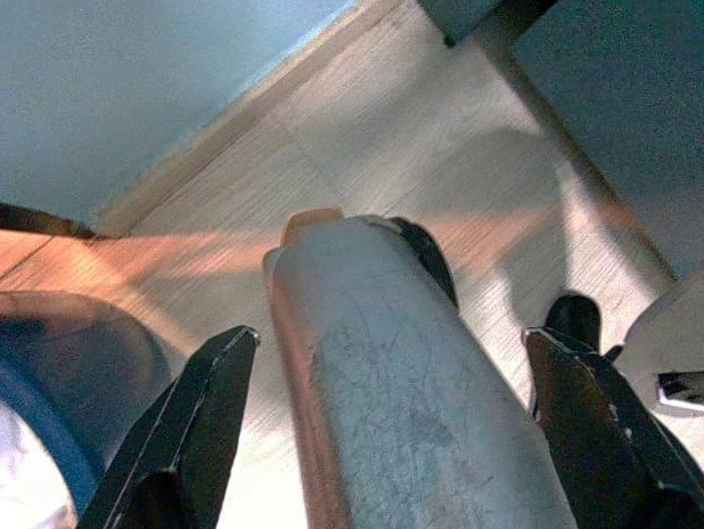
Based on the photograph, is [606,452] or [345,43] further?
[345,43]

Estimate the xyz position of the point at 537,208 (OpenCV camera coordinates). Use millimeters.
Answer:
(237, -72, 590)

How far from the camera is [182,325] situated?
0.552 m

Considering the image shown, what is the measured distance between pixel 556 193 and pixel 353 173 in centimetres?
26.5

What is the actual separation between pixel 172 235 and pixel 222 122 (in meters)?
0.148

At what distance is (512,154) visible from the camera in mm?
594

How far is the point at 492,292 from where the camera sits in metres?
0.585

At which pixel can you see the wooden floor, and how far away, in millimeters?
(365, 138), 573 millimeters

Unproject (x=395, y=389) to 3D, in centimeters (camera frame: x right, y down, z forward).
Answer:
(1.2, 3.3, 12.4)

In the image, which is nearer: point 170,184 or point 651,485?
point 651,485

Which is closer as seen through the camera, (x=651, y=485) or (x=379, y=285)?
(x=651, y=485)

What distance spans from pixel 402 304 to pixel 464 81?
519 millimetres

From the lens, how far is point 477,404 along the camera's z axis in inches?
4.70

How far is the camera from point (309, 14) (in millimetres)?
498

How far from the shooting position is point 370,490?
10.3cm

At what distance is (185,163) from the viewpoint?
53.4 cm

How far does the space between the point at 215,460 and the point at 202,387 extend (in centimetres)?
1.3

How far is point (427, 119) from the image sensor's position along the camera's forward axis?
22.95 inches
